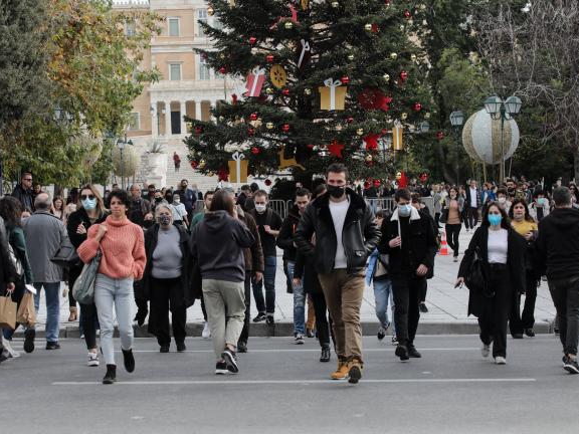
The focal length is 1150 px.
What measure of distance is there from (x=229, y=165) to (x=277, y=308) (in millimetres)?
11828

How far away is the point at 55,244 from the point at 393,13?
1637 cm

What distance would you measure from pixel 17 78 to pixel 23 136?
4.10 metres

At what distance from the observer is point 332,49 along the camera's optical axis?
2940cm

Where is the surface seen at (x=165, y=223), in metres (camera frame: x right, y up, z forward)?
(-1.36, -0.07, 12.49)

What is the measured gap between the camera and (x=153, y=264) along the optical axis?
12.7m

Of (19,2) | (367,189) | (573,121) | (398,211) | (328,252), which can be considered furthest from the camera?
(573,121)

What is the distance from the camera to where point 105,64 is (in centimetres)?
3305

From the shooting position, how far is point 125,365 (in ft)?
34.8

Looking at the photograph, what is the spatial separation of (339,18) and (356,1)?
62 centimetres

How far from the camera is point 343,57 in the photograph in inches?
1127

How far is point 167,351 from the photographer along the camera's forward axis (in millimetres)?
12794

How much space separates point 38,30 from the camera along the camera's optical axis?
26405 millimetres

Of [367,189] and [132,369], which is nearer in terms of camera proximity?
[132,369]

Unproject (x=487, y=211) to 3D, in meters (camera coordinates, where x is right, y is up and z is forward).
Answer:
(2.00, 0.06, 11.65)

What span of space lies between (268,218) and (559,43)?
30.0 m

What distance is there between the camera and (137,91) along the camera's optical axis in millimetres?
38430

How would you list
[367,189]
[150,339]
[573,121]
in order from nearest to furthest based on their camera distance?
[150,339], [367,189], [573,121]

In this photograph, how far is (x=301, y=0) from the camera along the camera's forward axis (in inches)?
1140

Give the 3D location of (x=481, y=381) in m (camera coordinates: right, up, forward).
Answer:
(1.70, -1.45, 10.19)

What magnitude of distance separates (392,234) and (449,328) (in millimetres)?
3425

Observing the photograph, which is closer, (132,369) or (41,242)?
(132,369)
